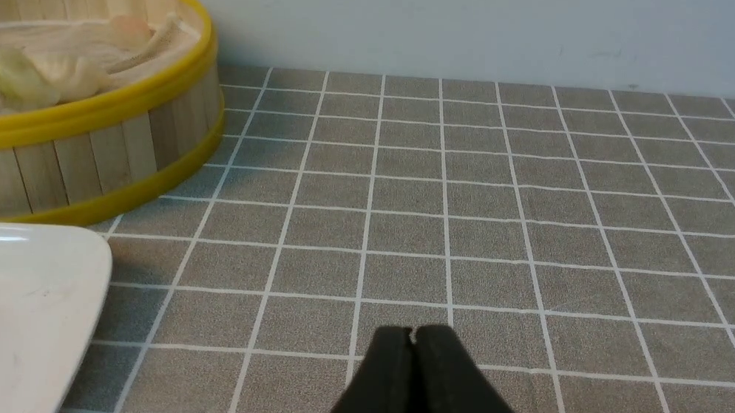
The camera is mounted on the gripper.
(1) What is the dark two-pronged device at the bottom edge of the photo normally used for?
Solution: Gripping and picking things up
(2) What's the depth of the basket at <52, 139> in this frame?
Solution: The camera sees the basket at <52, 139> at a depth of 351 mm.
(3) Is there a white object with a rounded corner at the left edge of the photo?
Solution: Yes, a white object with a rounded corner is at the left edge.
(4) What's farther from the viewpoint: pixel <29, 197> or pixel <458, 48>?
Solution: Of the pair pixel <29, 197> and pixel <458, 48>, the one farther out is pixel <458, 48>.
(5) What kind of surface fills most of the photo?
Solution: A grey surface with a pale grid
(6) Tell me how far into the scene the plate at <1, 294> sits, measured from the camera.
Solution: The plate at <1, 294> lies at roughly 328 mm from the camera.
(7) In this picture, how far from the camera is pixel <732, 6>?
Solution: In this image, the depth of pixel <732, 6> is roughly 527 mm.
